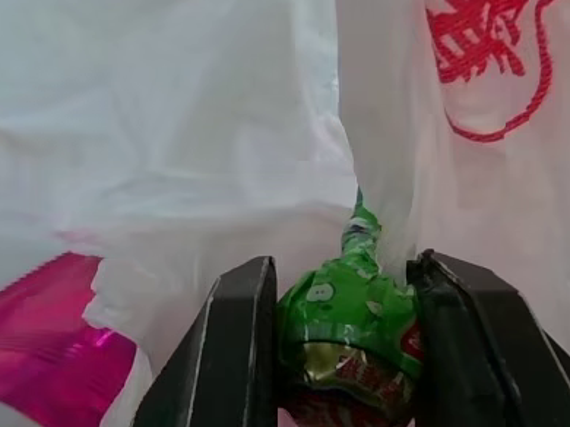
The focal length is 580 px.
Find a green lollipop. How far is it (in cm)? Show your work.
Location: (345, 347)
Edge pixels: (278, 315), (415, 315)
Apparent size = 415 - 278 = 137 px
Real size: about 1.8 cm
Distance from the camera = focal length * real size / apparent size = 580 * 1.8 / 137 = 7.6 cm
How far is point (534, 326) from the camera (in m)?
0.069
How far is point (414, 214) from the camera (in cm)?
8.7
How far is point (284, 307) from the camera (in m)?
0.077
